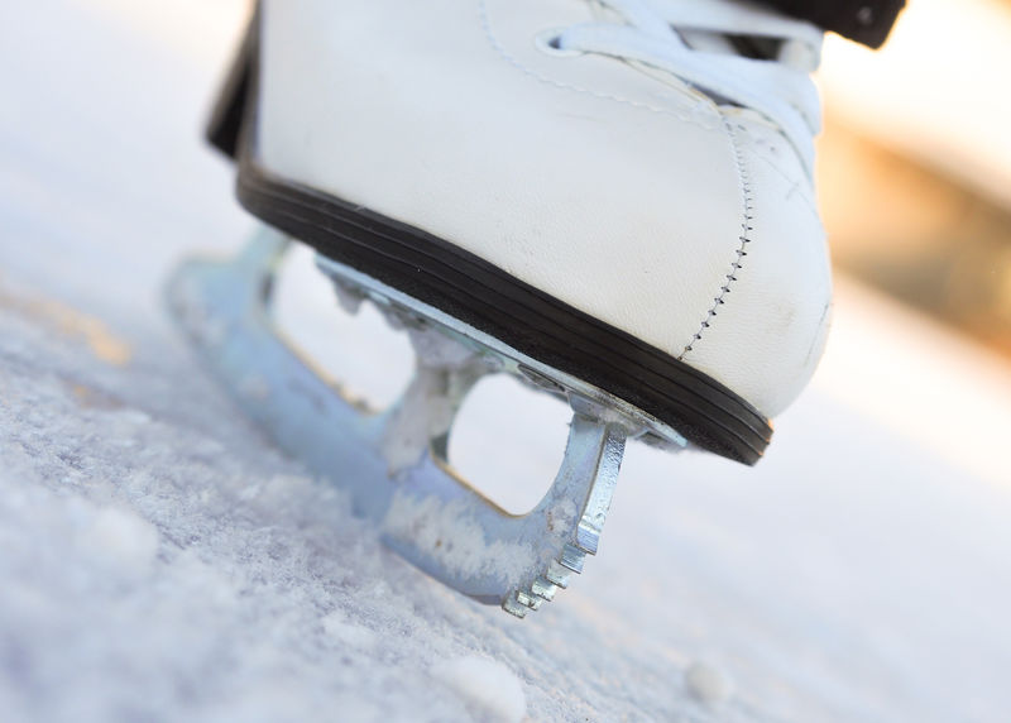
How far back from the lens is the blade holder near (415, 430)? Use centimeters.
Roughly 61cm.

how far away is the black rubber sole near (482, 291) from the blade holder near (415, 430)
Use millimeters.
Roughly 104mm.

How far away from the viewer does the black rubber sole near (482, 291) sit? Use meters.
Roughly 0.52m.

